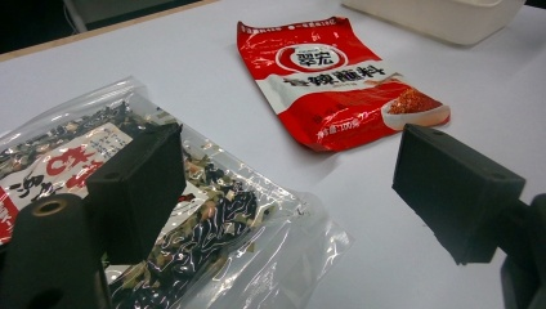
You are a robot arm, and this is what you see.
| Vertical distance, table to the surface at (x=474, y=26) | 3.0 cm |
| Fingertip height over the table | 8.8 cm |
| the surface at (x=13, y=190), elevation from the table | 1.7 cm |
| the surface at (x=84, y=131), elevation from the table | 1.5 cm |
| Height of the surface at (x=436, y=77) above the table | 0.0 cm |
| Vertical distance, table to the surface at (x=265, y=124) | 0.0 cm |
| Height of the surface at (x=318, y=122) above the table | 2.0 cm |
